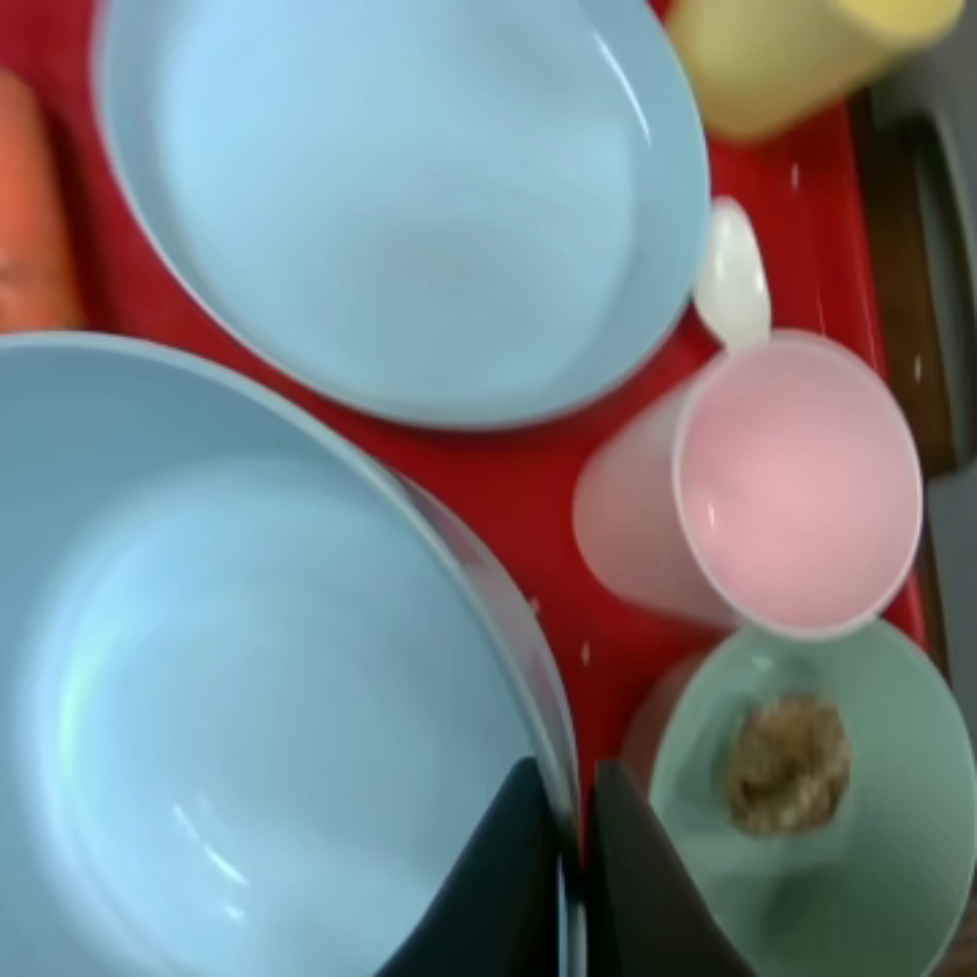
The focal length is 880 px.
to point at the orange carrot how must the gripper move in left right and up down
13.4 centimeters left; 3.1 centimeters up
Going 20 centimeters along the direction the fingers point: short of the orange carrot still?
no
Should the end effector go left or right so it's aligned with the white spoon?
right
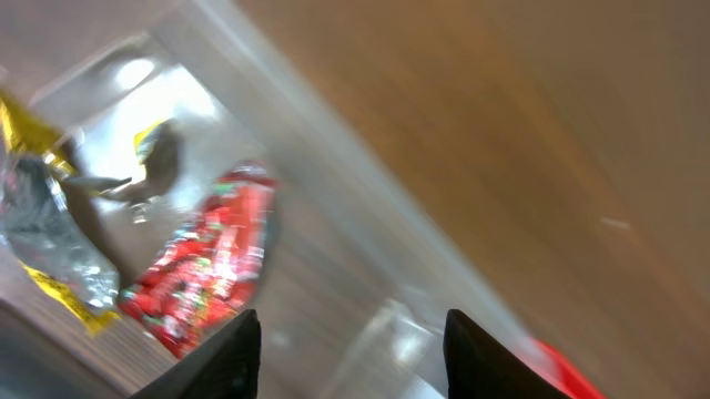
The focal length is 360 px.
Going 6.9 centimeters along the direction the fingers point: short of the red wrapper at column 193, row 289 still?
yes
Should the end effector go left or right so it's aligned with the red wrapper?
left
